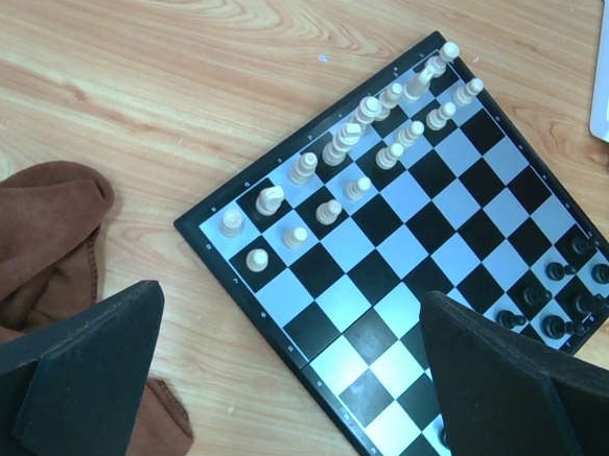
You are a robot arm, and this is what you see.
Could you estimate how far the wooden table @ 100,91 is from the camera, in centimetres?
around 34.4cm
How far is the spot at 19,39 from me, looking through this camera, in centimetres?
around 33.8cm
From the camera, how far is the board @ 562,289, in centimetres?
around 37.8cm
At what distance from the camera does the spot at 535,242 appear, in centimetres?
around 38.1cm
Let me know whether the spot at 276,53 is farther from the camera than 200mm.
yes
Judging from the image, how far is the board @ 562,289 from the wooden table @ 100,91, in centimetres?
around 40.5cm
